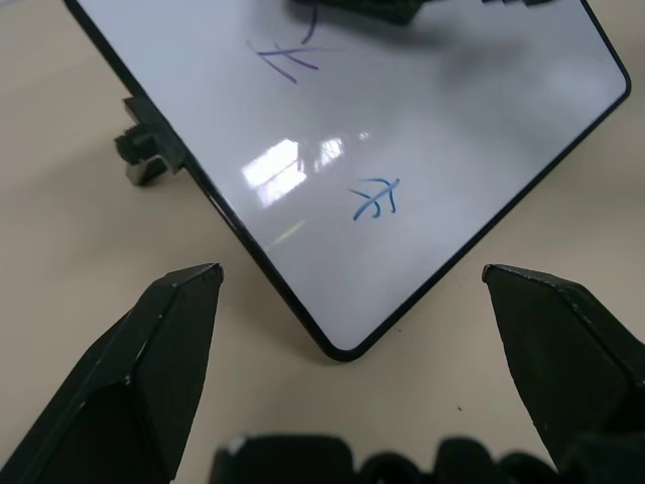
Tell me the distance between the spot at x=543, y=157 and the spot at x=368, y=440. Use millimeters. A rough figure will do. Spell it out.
one hundred eighty millimetres
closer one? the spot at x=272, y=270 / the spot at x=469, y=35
the spot at x=272, y=270
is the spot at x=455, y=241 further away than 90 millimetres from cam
yes
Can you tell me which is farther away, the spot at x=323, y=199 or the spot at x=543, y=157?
the spot at x=543, y=157
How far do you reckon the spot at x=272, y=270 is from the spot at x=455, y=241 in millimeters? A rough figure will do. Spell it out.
ninety-two millimetres
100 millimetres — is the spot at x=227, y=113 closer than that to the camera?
no
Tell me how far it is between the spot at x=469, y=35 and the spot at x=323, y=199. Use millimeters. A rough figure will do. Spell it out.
one hundred thirty millimetres
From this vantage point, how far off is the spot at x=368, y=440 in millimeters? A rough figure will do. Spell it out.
one hundred fifty-four millimetres
